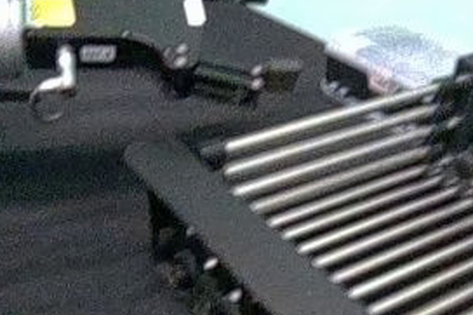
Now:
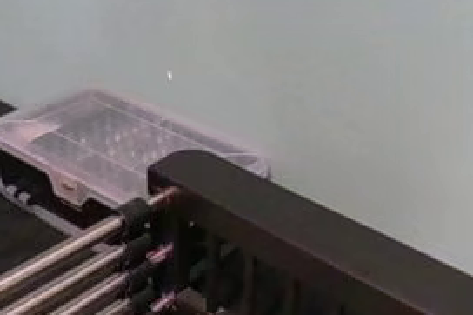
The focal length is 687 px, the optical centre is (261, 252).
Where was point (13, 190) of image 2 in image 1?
[335, 86]
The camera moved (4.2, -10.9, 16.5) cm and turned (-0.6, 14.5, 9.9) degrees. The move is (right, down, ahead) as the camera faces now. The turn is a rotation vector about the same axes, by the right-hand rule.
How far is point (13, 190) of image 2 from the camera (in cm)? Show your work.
Same point in image 1: (335, 86)
Lens distortion: small
Without the rotation = (335, 86) rotated by (0.6, -14.5, -9.9) degrees = (130, 81)
Shift in x = 130 - 13 = 117 px
Pixels from centre = 130 - 261 = -131 px
Depth = (focal length · move right - pixels from centre · move ahead) / shift = (687 · 4.2 - (-131) · 16.5) / 117 = (2885.4 - (-2161.5)) / 117 = 5046.9 / 117 = 43.1 cm
